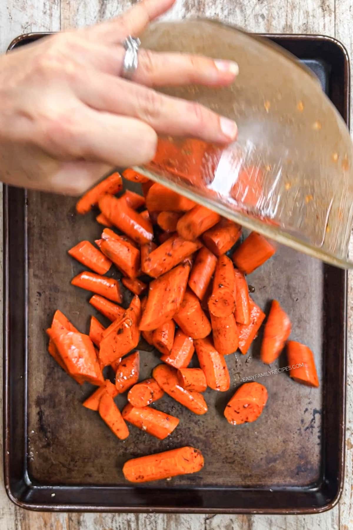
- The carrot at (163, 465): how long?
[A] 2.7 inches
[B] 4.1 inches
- A
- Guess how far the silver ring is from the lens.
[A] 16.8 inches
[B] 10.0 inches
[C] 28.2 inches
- B
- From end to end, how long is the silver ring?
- 0.8 inches
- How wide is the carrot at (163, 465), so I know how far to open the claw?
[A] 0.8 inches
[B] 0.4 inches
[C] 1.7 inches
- A
